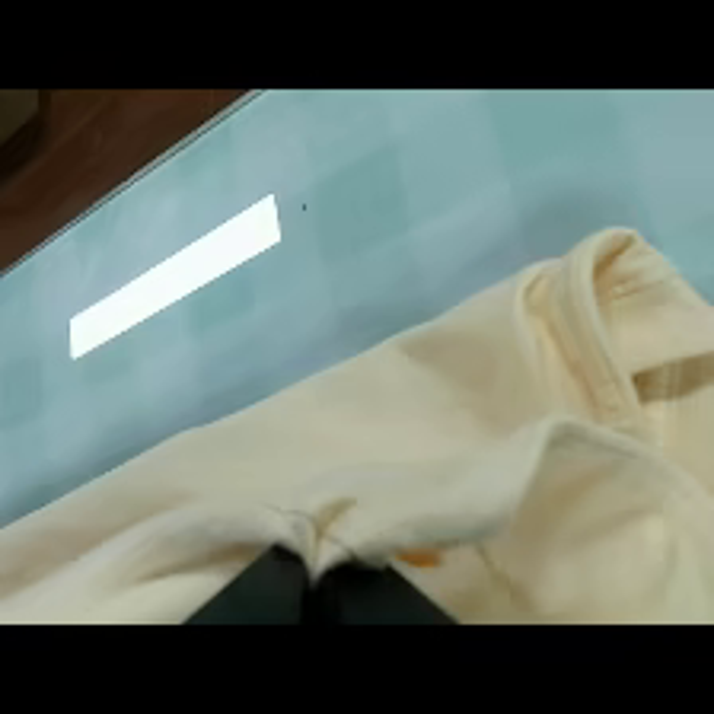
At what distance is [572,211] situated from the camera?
0.766 feet

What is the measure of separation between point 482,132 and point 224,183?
0.409 feet

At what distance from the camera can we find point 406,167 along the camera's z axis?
0.274 m

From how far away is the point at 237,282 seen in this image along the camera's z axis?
319 mm

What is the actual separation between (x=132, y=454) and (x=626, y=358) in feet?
0.741

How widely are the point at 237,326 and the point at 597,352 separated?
158 mm

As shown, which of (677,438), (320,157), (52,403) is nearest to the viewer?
(677,438)

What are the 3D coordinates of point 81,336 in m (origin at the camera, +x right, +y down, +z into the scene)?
(-0.120, -0.032, 0.385)

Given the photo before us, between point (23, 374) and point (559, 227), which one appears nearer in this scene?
point (559, 227)

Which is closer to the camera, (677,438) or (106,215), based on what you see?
(677,438)

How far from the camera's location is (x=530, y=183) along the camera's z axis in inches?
9.56

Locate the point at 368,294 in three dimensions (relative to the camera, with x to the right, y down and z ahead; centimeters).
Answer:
(2.2, -3.9, 27.7)

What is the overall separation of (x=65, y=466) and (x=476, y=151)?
0.827ft

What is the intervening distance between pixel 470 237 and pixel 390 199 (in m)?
0.039

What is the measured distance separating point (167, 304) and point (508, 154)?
0.558 feet

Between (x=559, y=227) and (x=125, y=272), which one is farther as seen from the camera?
(x=125, y=272)

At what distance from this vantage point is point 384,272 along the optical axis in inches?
10.78

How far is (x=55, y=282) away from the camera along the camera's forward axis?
1.322 ft

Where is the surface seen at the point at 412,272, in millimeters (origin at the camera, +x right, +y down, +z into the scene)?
(37, -46, 266)

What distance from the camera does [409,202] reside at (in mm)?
271

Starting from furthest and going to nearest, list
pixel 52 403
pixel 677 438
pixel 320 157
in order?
pixel 52 403 → pixel 320 157 → pixel 677 438

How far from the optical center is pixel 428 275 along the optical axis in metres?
0.262

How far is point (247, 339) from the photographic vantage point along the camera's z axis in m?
0.311
